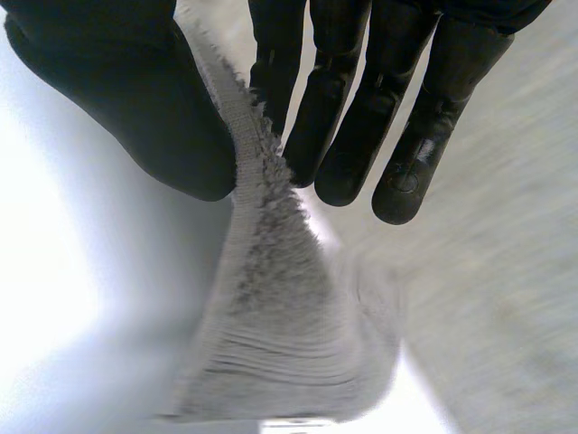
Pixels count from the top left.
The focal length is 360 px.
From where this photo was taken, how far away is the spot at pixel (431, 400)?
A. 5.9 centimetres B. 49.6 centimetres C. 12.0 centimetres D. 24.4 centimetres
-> B.
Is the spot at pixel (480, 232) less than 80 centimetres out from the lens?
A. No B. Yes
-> B.
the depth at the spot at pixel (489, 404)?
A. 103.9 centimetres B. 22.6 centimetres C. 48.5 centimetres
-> C.
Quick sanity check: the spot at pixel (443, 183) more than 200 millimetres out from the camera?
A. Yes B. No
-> A.
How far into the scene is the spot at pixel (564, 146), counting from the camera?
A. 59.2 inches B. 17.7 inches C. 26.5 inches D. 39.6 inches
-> B.
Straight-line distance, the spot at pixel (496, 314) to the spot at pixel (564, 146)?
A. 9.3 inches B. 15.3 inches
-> A.
